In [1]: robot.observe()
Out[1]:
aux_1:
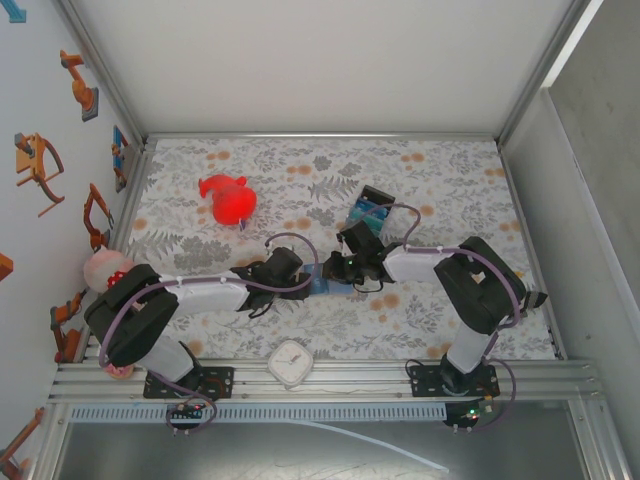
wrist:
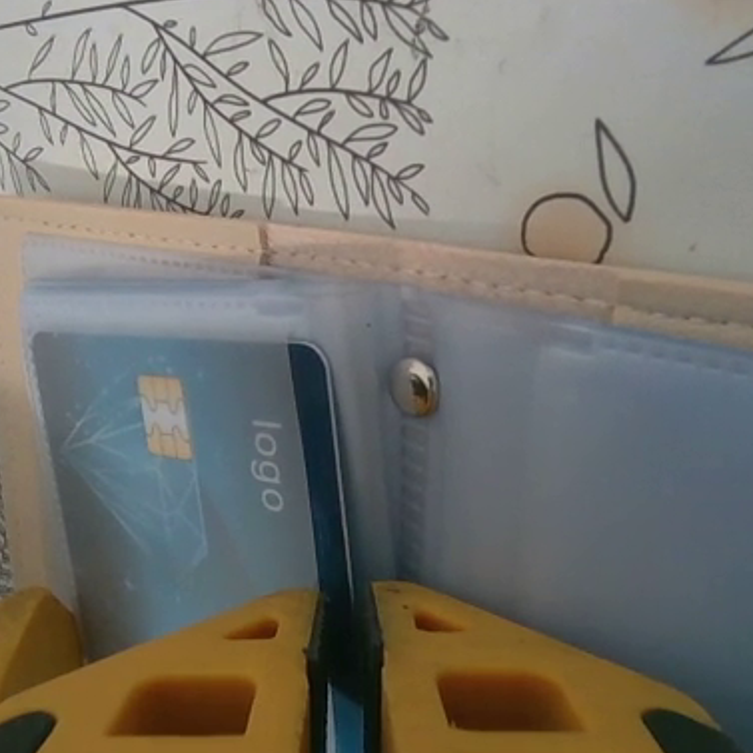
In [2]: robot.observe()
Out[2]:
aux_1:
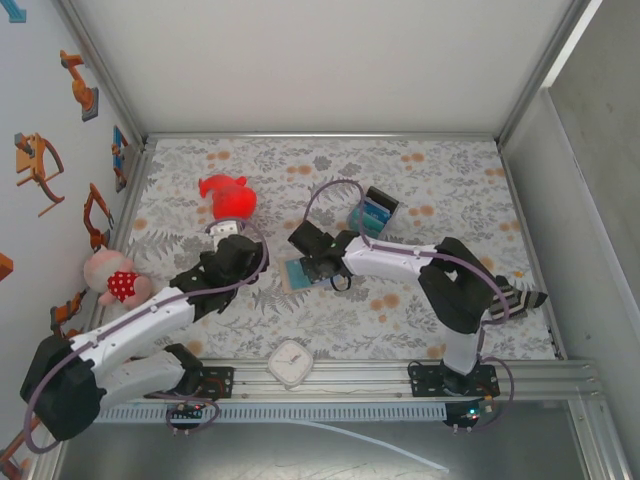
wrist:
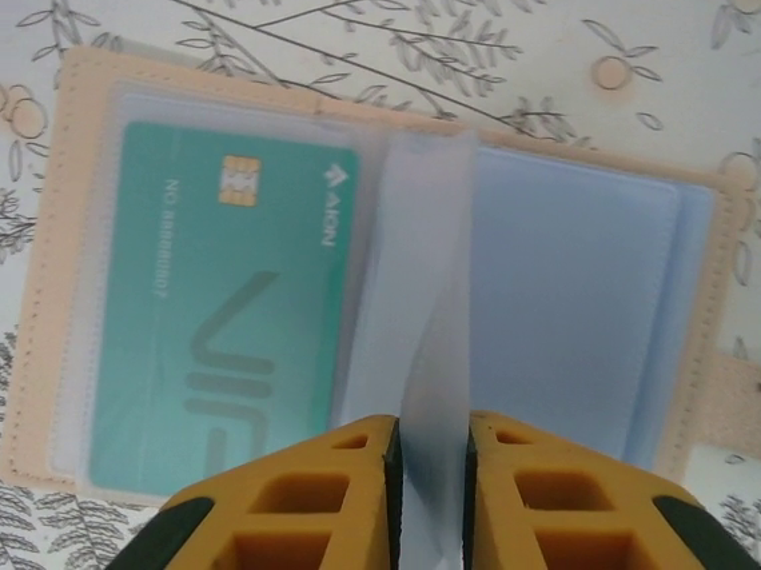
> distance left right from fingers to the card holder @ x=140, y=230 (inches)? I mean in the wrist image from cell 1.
Looks like 1.1 inches to the left.
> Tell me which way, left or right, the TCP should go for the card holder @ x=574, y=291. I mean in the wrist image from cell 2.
I'm going with right.
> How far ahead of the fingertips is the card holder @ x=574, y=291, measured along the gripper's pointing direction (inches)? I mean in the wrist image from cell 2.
Around 1.6 inches to go.
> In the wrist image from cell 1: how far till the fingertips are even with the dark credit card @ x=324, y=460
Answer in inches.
I'd say 0.2 inches.
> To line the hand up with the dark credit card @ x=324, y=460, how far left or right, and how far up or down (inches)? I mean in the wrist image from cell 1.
0.1 inches to the left and 0.8 inches up in the gripper's own frame.
